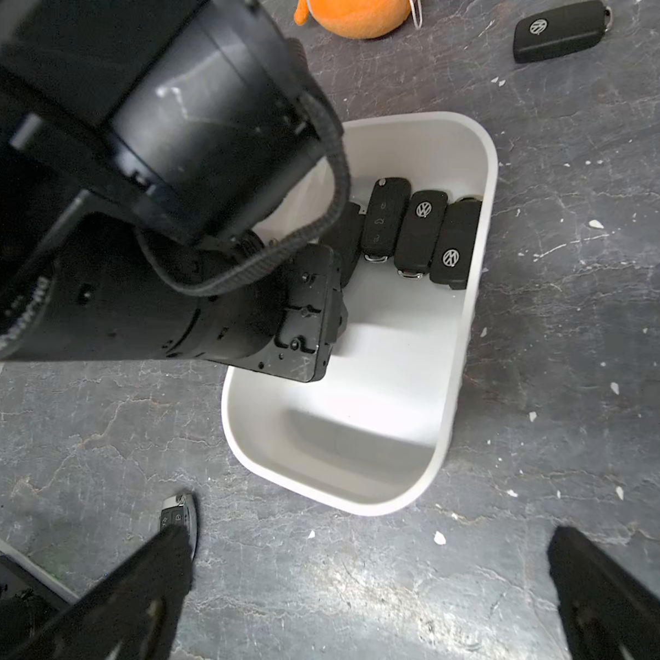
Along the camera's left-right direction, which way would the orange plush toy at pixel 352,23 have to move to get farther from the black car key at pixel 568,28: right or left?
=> left
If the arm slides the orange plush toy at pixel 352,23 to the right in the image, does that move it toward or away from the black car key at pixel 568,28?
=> toward
